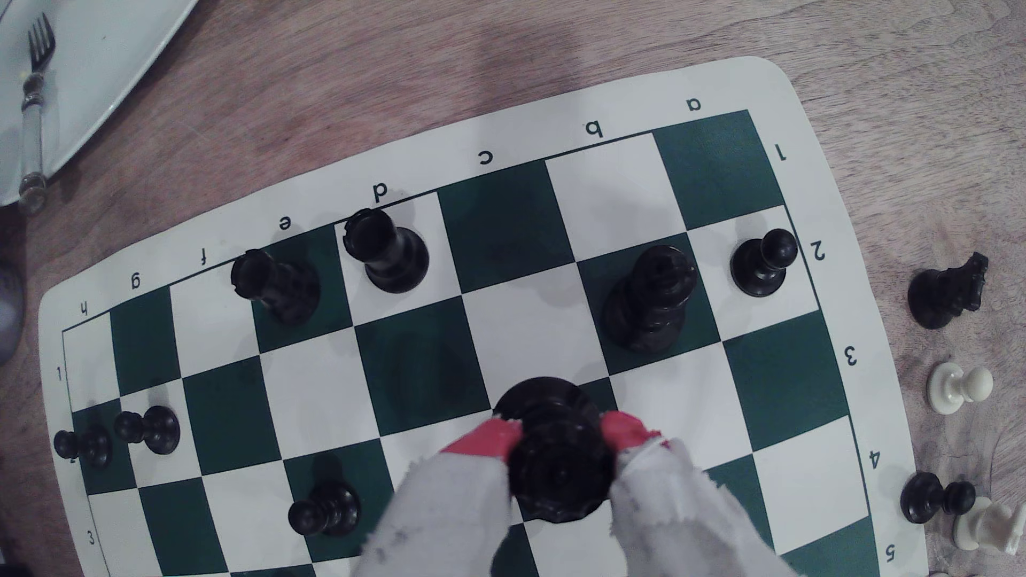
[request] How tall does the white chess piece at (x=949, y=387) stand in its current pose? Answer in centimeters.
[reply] 3.0 centimetres
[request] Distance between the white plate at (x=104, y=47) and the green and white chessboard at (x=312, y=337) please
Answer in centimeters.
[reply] 20.9 centimetres
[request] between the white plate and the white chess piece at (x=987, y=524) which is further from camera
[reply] The white plate
